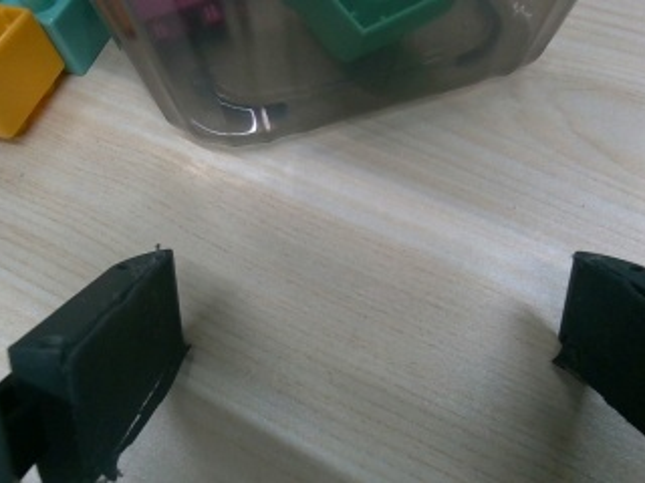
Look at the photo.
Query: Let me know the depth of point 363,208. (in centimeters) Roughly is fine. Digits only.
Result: 12
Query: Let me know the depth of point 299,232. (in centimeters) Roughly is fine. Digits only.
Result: 11
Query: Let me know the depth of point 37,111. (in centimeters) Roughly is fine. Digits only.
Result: 13
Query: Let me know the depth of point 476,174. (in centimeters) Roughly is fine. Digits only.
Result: 12
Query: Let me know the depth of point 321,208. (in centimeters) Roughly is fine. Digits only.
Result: 12
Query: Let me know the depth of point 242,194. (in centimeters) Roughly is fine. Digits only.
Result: 12
